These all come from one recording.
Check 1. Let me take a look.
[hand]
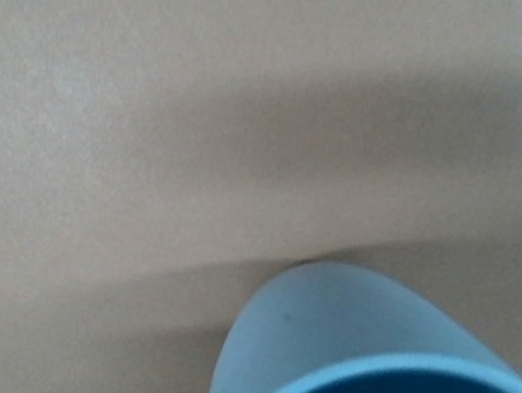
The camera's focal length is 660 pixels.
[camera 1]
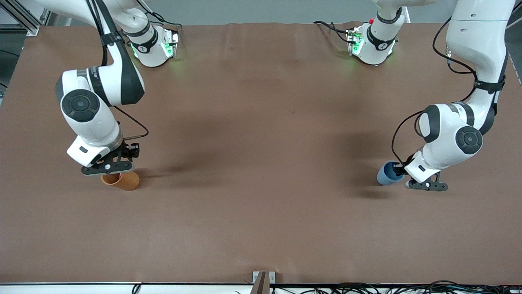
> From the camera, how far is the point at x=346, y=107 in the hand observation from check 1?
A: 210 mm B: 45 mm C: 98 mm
A
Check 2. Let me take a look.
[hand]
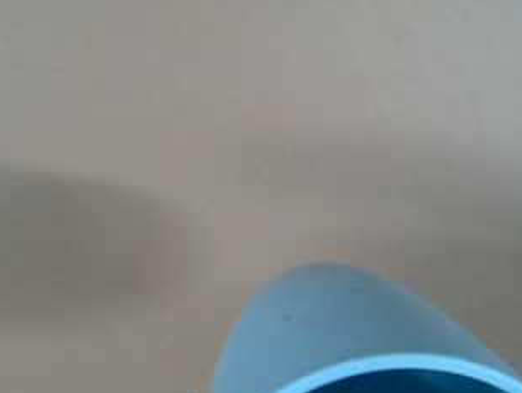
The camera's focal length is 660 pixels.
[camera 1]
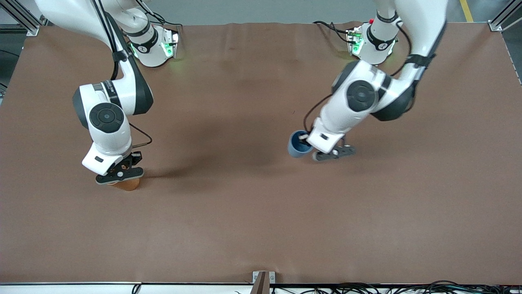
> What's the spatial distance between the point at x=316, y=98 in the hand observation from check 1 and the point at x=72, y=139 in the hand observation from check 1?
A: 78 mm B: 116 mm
A
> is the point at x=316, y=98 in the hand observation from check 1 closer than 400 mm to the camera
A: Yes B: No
A
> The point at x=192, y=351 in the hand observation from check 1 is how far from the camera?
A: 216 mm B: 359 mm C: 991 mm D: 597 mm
A
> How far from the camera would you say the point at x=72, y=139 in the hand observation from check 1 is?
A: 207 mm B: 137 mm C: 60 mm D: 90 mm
A
